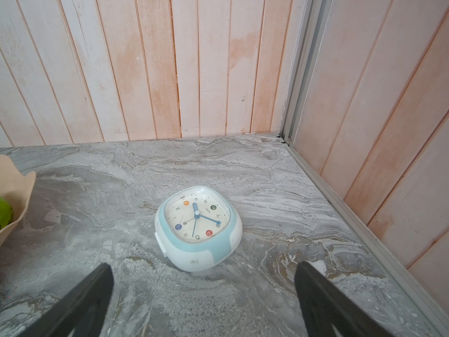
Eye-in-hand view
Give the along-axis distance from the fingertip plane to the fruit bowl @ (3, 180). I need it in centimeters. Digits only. 17.6
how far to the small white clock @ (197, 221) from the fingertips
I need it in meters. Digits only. 0.128
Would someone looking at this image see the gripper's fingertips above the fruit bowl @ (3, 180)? no
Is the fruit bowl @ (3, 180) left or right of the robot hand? left
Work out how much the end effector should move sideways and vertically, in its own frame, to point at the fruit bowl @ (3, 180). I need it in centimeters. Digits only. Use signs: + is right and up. -28.6, -5.5
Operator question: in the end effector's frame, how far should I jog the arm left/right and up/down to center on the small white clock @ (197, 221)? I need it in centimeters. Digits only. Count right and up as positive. -0.4, -6.8
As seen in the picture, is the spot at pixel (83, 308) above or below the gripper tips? below
